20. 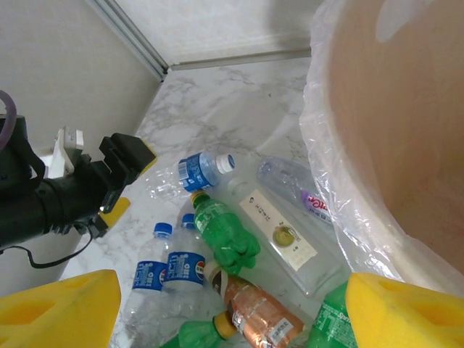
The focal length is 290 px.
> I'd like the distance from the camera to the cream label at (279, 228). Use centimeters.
36.1cm
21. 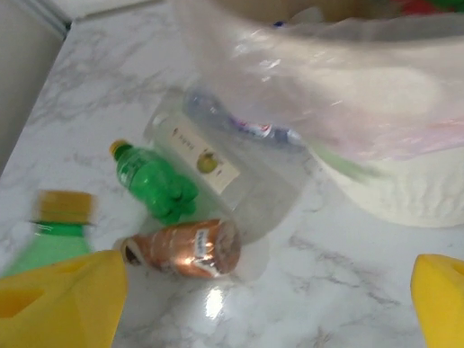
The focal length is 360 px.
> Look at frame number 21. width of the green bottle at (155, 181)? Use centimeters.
5.8cm
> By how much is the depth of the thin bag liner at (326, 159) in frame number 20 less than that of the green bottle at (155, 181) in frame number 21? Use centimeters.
31.2cm
